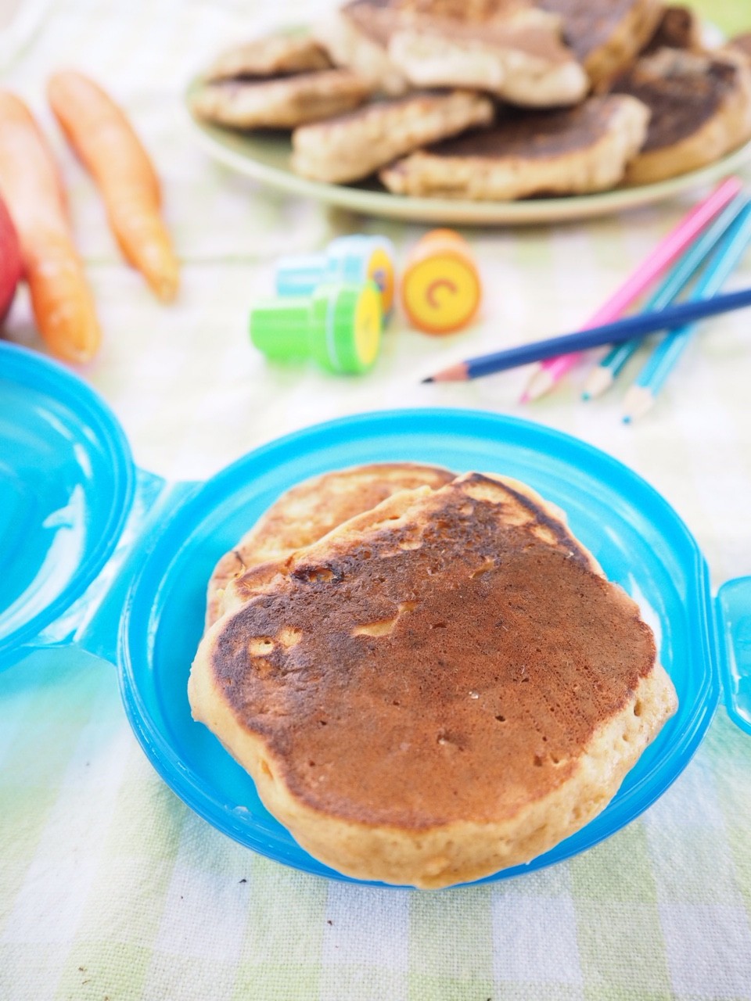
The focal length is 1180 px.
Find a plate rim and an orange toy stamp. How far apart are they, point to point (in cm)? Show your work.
Plate rim: pixel (308, 863), depth ≈ 22.0 cm
Orange toy stamp: pixel (440, 283), depth ≈ 35.4 cm
Gap in the image plane ≈ 13.7 cm
Depth gap = 35.4 − 22.0 = 13.4 cm
Straight-line distance = √(gap in the image plane² + depth gap²) = √(13.7² + 13.4²) = 19.2 cm
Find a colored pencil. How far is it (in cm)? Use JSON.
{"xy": [639, 281], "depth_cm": 36.2}
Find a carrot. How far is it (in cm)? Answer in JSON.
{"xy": [117, 174], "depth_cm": 42.0}
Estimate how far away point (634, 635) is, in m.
0.240
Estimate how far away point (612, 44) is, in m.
0.414
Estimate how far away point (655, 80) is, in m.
0.416
